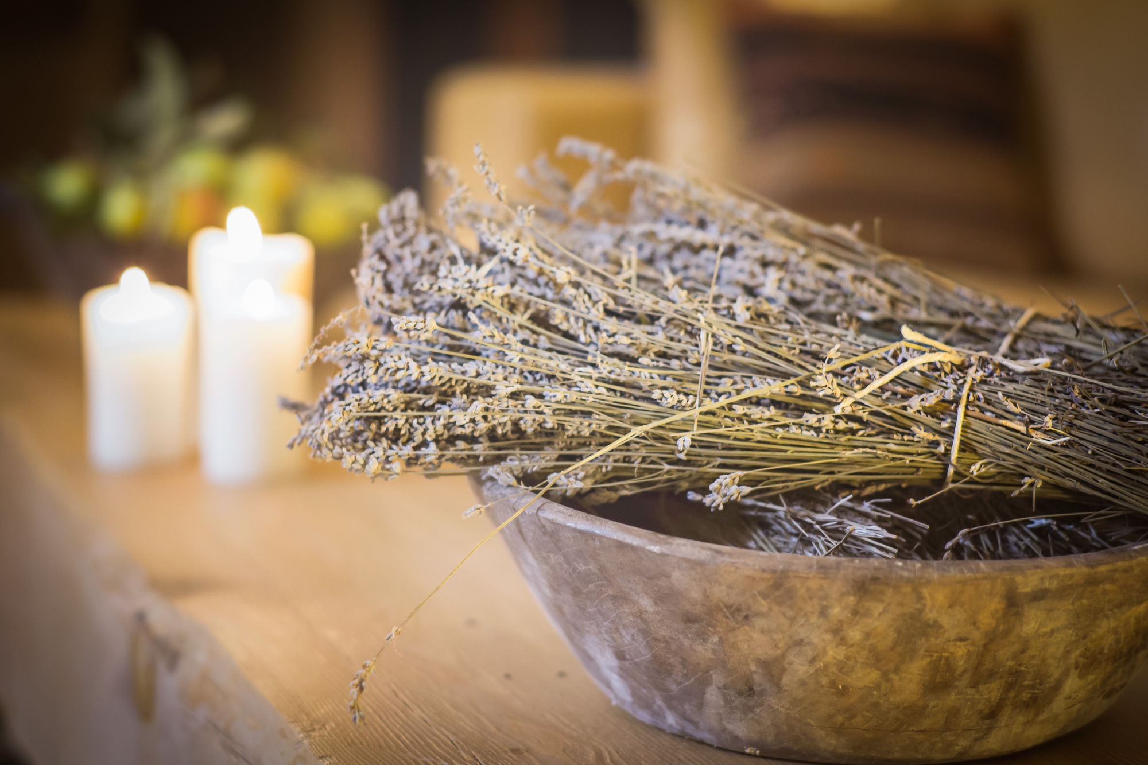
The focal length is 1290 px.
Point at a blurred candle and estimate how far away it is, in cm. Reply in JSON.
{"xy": [250, 383], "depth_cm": 80.7}
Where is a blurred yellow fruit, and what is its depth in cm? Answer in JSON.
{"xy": [265, 176], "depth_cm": 102.1}
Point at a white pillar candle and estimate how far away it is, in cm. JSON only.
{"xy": [138, 371], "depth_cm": 83.6}
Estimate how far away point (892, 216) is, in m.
1.288
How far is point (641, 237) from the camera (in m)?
0.627
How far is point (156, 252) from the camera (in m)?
0.983
